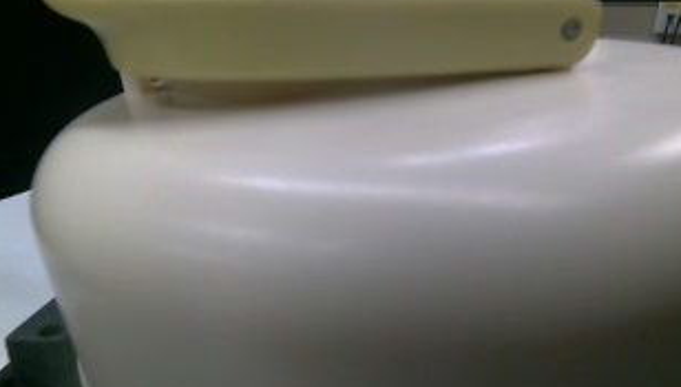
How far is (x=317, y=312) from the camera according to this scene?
46mm

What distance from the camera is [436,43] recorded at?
63 mm

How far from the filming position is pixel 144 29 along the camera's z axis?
0.06 metres

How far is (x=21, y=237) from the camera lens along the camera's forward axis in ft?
1.10

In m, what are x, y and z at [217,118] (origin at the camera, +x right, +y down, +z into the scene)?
(-0.016, -0.010, 0.063)

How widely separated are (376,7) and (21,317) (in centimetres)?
27.6

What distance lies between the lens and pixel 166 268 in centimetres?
5.0

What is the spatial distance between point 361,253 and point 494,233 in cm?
1.3

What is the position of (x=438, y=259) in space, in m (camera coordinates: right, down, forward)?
(0.009, 0.006, 0.046)

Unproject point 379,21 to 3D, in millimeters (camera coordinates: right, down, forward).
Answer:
(5, -21, 60)

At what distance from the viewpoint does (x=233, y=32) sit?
0.06m

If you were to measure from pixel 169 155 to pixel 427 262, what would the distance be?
0.107 feet

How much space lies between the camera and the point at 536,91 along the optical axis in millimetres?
64

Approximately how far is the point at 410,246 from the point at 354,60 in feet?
0.09

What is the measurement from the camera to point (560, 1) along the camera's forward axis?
0.207 ft

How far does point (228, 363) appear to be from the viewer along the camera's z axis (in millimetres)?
49

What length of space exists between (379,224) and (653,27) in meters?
1.36
